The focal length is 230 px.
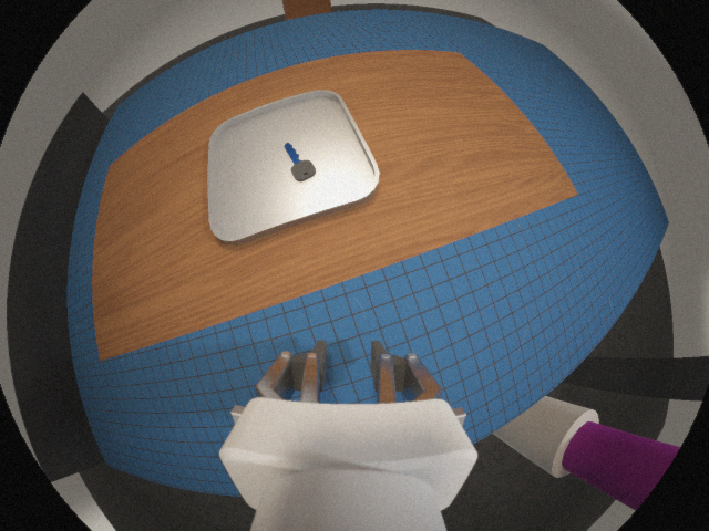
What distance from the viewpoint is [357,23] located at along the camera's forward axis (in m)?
0.30

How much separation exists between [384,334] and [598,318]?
10.94 inches

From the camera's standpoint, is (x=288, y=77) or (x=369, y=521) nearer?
(x=369, y=521)

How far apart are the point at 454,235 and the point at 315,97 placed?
22.2cm

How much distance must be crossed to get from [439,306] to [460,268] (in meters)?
0.04

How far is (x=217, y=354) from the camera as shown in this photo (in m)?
0.16

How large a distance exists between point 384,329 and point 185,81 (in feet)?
1.80

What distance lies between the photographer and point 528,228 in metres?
0.19

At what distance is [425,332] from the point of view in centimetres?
16.9

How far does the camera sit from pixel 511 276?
0.18 meters

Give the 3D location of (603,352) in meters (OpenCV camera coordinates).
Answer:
(1.925, 0.673, 0.954)

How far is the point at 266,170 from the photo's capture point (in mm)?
198

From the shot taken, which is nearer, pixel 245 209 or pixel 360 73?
pixel 245 209

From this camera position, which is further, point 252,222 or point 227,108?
point 227,108

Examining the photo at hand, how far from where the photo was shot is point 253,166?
0.20m

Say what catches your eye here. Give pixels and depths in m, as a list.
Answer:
- tray [265,166]: 0.199 m
- key [299,165]: 0.195 m

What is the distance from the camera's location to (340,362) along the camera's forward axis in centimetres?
16.4

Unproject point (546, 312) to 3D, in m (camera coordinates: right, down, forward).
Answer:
(0.189, 0.046, 0.170)
